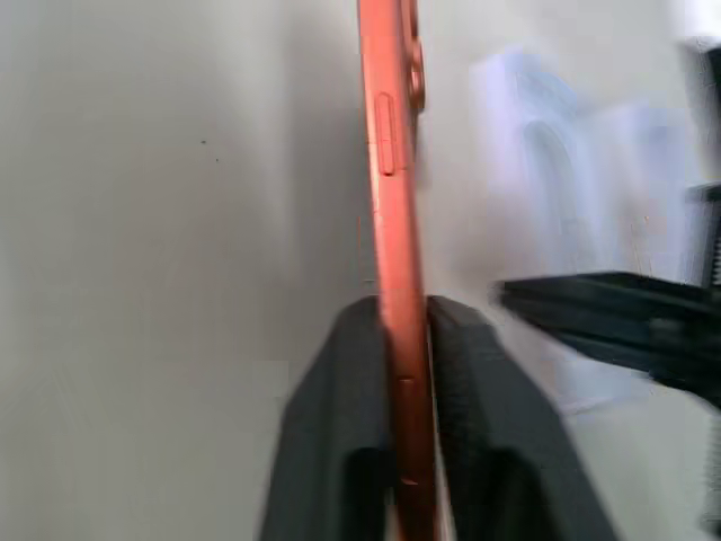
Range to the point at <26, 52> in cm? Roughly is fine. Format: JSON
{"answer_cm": 10}
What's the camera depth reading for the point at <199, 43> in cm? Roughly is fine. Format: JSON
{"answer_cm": 13}
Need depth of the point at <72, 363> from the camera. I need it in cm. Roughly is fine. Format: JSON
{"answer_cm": 9}
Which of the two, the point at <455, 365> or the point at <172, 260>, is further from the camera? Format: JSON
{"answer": "point at <172, 260>"}
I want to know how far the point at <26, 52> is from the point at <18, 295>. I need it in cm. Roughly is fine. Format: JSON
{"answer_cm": 6}
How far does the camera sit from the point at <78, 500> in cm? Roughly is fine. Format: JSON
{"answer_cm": 9}
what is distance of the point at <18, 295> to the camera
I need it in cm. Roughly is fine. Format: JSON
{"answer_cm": 9}
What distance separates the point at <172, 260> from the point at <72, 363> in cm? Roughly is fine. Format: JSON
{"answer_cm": 3}
